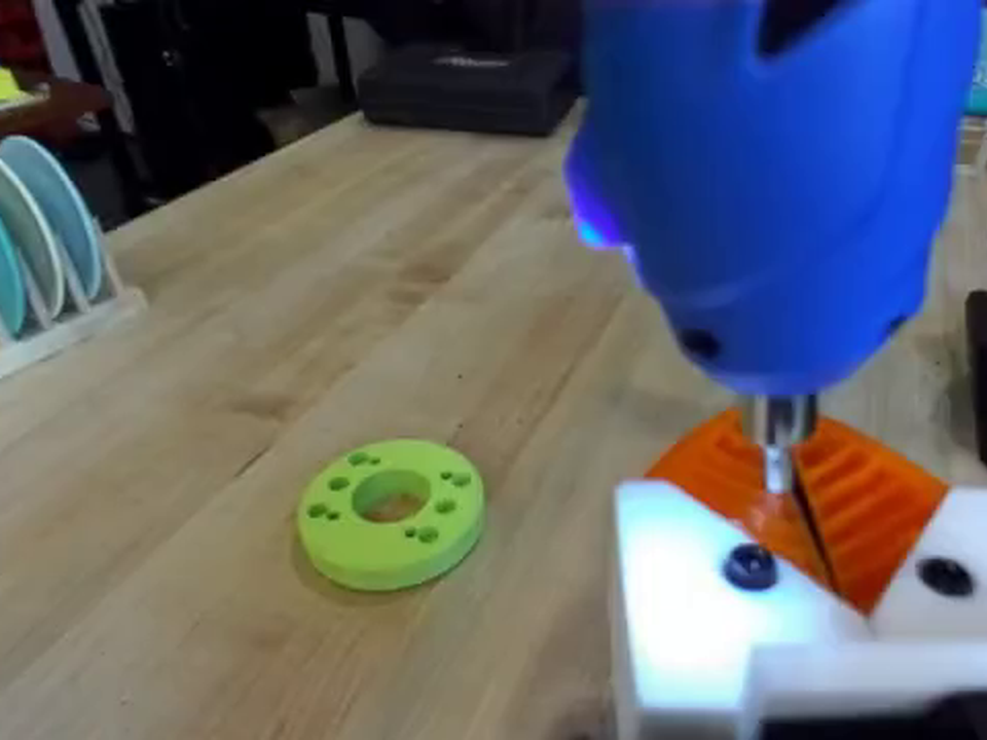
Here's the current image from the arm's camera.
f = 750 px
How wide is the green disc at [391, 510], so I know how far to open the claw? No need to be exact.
0.09 metres
